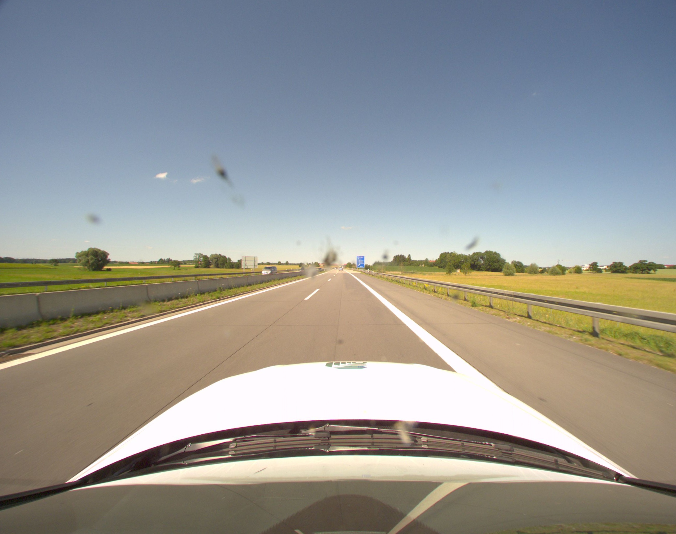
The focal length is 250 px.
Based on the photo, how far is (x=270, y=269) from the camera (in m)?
51.1

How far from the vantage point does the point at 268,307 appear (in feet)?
33.1

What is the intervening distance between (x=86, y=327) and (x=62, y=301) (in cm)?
143

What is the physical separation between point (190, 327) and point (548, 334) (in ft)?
28.5

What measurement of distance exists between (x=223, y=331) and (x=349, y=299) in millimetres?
6543

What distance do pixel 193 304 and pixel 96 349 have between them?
636 cm

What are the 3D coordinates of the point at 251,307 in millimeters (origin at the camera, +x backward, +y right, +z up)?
(-10132, -3646, -1642)

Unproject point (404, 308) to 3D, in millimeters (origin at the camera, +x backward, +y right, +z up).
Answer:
(-9137, 2233, -1546)

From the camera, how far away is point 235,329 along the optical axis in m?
6.39

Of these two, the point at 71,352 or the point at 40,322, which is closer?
the point at 71,352

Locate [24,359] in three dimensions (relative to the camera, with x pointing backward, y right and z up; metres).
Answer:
(-4.42, -5.56, -1.62)

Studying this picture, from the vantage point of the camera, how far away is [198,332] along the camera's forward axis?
619cm

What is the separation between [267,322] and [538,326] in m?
7.07

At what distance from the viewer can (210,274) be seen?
3665cm

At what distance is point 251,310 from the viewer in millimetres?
9363

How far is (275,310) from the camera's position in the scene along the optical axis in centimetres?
931

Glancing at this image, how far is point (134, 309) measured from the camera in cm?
868

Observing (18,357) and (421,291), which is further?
(421,291)

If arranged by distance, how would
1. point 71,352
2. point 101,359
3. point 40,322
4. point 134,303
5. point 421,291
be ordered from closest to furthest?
1. point 101,359
2. point 71,352
3. point 40,322
4. point 134,303
5. point 421,291

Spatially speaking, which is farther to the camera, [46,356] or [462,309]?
[462,309]

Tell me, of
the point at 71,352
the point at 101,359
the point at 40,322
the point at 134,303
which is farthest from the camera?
the point at 134,303

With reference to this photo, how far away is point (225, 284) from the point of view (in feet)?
54.7

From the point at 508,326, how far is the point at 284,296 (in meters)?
10.4
